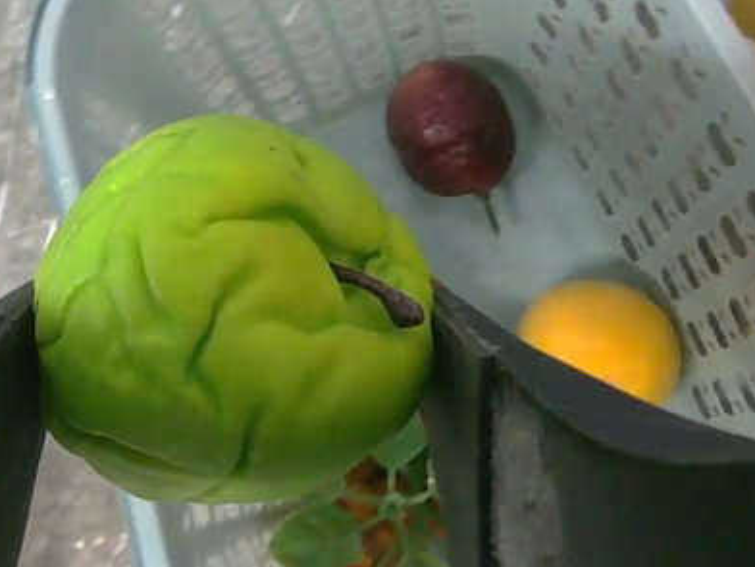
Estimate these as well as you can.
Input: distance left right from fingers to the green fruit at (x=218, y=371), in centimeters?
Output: 0.4 centimetres to the left
